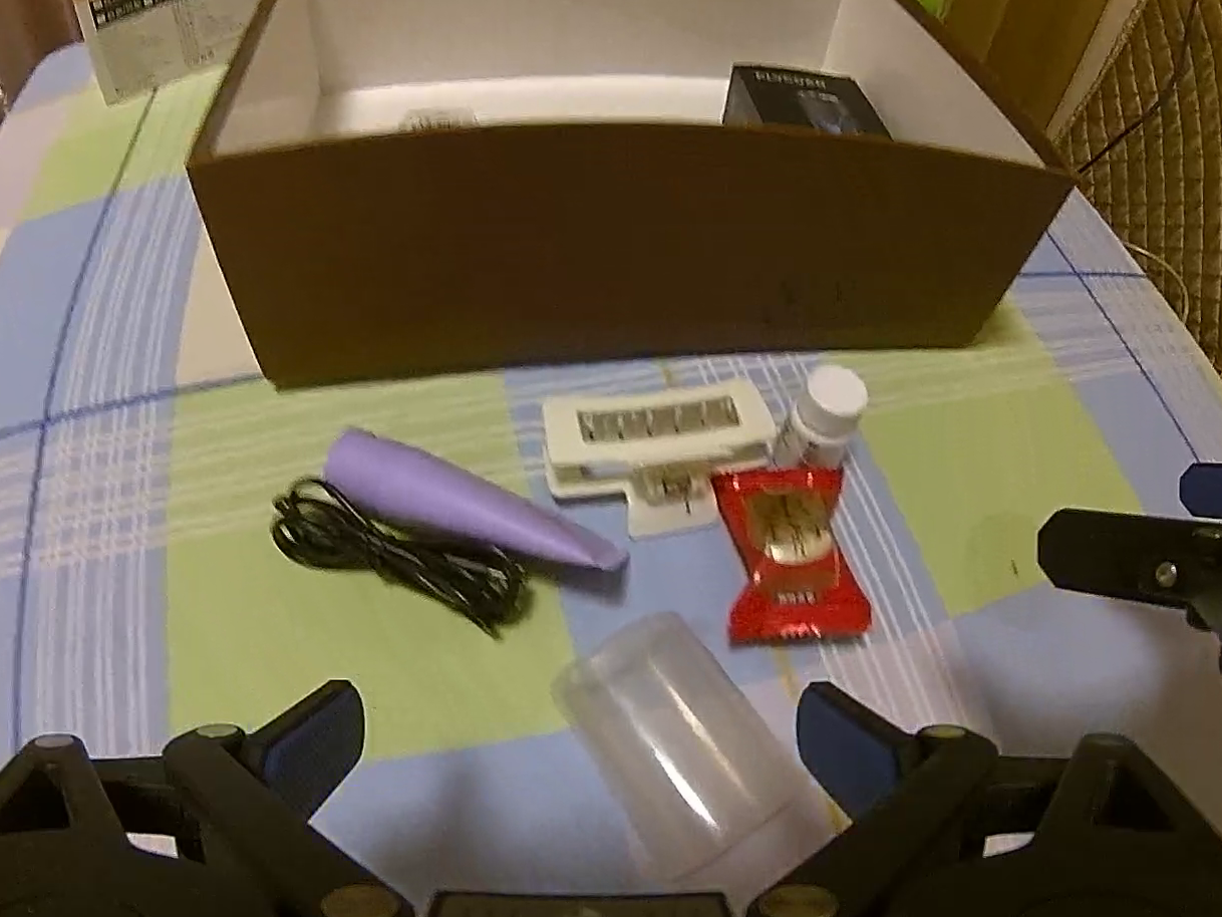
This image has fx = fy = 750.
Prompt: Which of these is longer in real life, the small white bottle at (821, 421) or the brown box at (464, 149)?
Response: The brown box.

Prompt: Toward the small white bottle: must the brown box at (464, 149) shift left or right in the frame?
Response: Right.

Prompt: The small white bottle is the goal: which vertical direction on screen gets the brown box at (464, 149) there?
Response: Down.

